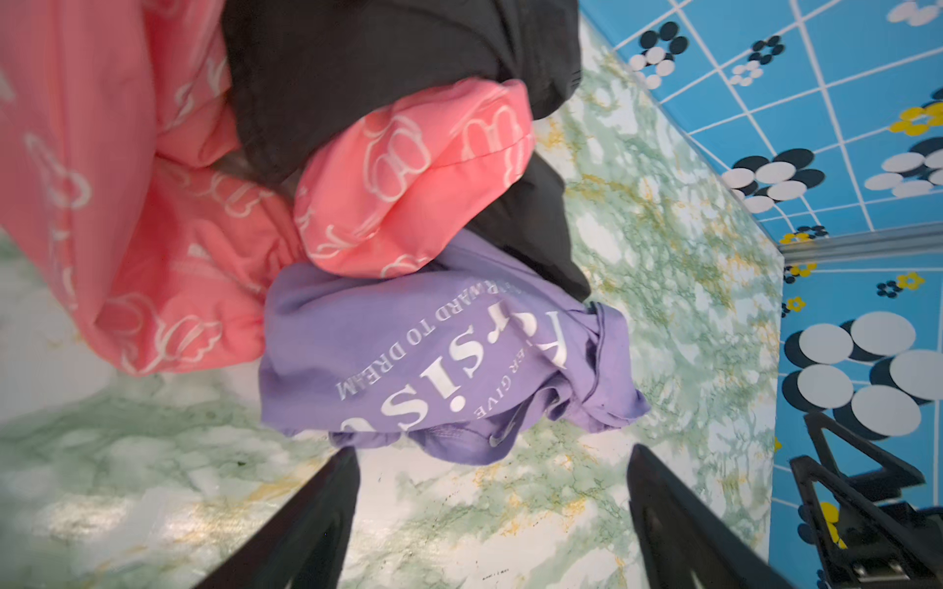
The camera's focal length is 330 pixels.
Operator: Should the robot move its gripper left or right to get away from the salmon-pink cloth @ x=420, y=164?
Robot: right
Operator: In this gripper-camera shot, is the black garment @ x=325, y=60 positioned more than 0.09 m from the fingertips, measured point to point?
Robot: yes
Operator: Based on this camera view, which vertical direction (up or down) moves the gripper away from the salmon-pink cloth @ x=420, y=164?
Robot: down
